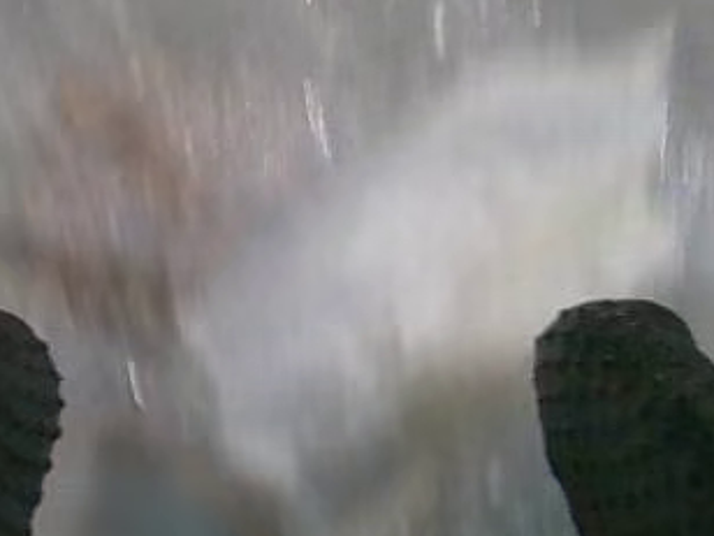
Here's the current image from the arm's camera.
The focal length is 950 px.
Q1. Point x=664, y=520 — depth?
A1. 80 mm

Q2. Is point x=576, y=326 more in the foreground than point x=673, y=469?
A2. Nope

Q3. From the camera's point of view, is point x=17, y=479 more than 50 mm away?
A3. Yep

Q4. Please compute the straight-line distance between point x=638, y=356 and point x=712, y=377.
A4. 7 mm

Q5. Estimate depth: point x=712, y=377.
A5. 84 mm

